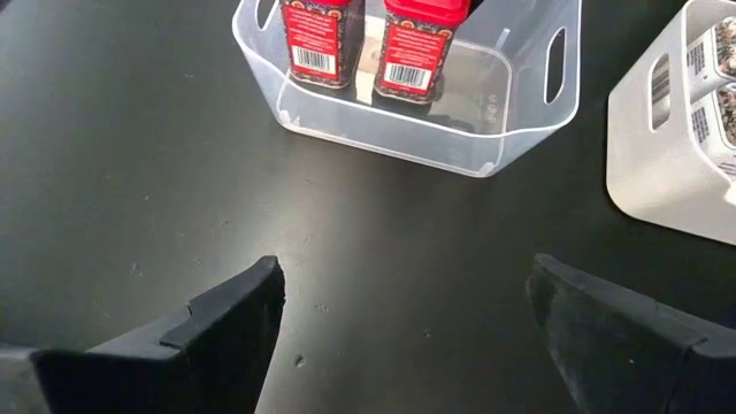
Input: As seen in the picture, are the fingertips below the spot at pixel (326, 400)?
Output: No.
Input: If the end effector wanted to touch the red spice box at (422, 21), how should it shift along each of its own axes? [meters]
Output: 0.018 meters right, then 0.085 meters up, then 0.137 meters forward.
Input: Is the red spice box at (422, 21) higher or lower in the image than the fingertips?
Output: Higher.
